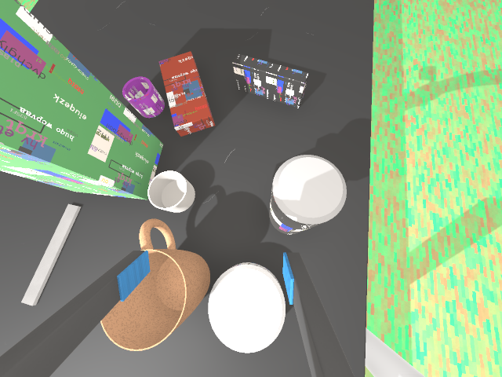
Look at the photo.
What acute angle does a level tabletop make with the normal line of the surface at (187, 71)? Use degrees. 90°.
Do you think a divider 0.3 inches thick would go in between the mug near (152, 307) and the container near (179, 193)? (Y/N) Y.
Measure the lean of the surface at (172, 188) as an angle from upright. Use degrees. 89°.
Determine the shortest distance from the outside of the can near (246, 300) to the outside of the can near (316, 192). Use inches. 1.9 inches.
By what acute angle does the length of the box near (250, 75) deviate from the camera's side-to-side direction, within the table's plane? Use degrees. 24°.
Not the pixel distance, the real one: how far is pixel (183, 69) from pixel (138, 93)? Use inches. 3.3 inches.
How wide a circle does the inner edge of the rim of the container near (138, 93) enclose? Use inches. 1.5 inches.
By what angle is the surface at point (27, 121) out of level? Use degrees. 90°.
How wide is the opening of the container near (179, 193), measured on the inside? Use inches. 1.9 inches.
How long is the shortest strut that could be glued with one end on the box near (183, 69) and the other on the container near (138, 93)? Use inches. 0.5 inches.
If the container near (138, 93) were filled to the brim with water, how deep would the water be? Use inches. 1.3 inches.
